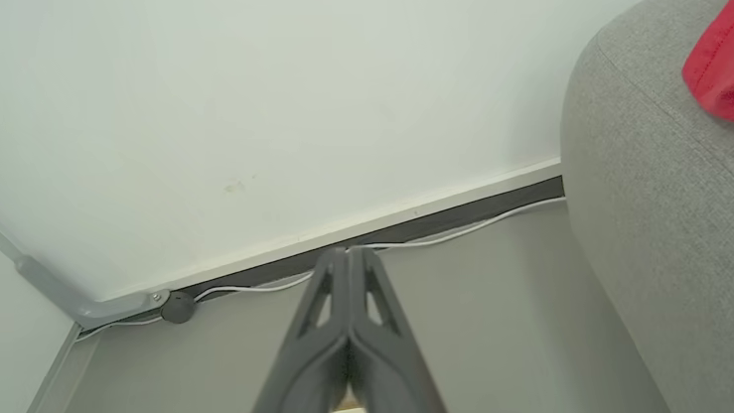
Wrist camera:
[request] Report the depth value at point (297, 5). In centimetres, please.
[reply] 54.6 centimetres
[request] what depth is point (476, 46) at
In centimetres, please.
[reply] 58.1 centimetres
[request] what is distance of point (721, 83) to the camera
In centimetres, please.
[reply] 25.8 centimetres
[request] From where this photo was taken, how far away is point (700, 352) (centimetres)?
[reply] 27.6 centimetres
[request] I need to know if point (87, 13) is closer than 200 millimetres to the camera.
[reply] no
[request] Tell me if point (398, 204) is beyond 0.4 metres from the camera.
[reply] yes
